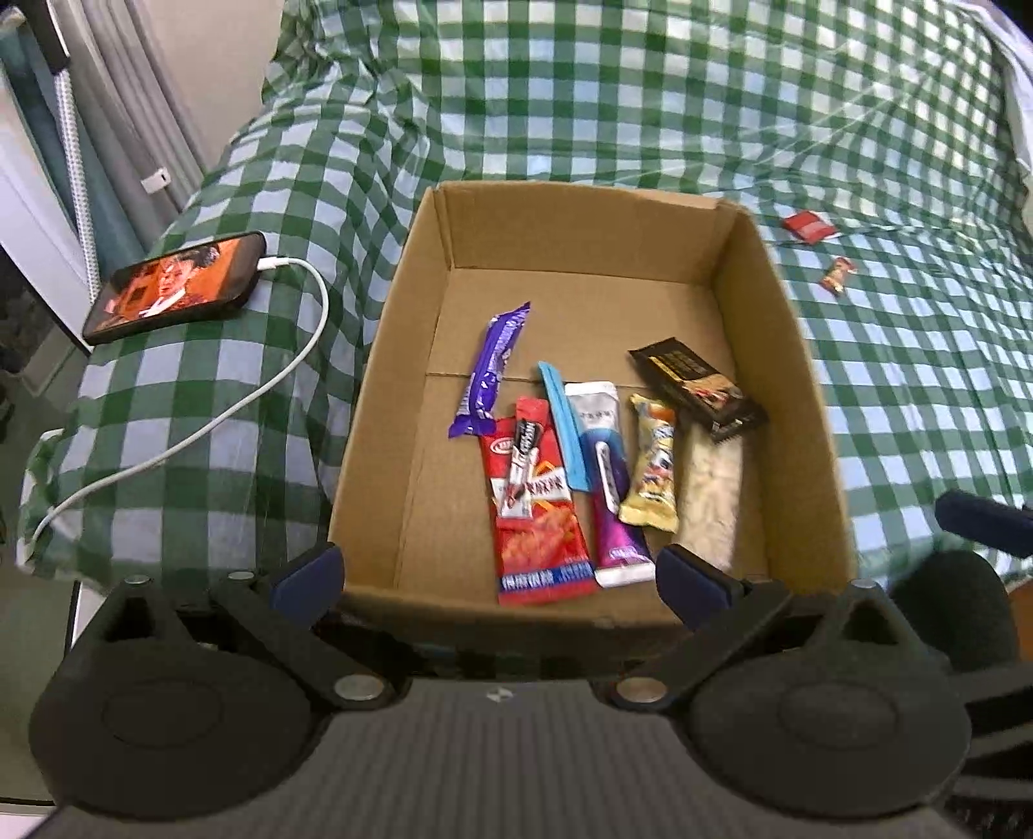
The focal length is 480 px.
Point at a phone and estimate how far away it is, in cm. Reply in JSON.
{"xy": [175, 287], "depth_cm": 27.5}
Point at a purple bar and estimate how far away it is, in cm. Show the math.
Position in the image: (491, 371)
Endpoints: (469, 434), (517, 307)
Size in pixels = √((517 − 469)² + (434 − 307)²) = 136 px
Actual size ≈ 11.0 cm
Depth = focal length × actual size / size in pixels = 480 × 11.0 / 136 = 38.8 cm
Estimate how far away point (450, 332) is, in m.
0.414
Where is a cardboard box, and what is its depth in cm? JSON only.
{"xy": [414, 361], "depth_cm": 35.8}
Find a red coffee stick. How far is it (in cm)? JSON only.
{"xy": [525, 464], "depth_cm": 33.3}
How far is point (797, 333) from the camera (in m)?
0.279
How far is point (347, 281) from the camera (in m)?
0.406
